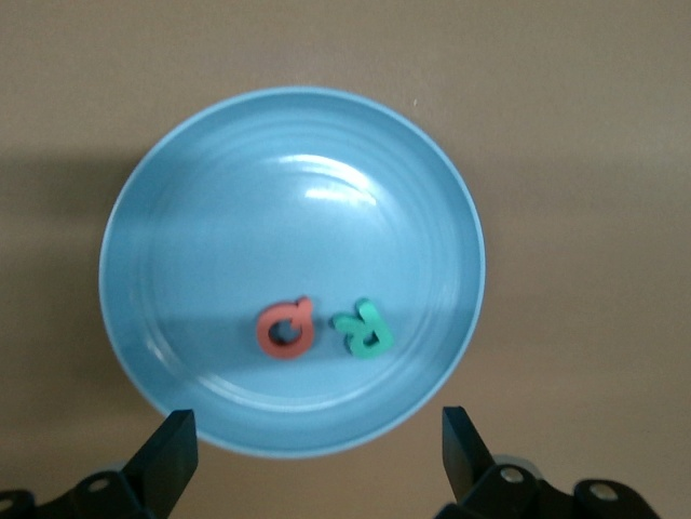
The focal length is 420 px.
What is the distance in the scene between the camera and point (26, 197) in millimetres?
201

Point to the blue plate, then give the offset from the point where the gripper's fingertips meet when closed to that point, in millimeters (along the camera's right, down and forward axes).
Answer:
(194, 217), offset (-67, -82, 49)

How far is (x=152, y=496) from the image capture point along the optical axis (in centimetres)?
11.4

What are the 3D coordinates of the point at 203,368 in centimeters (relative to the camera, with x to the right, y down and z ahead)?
(-7.9, 5.9, 23.0)

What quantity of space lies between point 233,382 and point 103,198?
0.119 metres

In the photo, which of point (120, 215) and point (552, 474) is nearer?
point (120, 215)

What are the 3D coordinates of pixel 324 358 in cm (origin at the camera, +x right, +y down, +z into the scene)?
(-1.4, 5.7, 24.5)

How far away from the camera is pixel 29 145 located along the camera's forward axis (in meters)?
0.197

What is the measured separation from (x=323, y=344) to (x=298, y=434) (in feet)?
0.175

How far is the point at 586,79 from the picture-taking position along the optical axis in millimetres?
243

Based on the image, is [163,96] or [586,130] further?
[586,130]

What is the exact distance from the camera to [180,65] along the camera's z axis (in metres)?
0.201

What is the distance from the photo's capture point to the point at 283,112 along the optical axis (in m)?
0.201

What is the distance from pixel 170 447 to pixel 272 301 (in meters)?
0.112

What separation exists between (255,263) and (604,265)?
22.5 centimetres

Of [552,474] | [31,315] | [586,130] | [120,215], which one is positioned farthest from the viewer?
[552,474]

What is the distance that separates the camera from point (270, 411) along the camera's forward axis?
0.240 meters

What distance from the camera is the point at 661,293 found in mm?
289
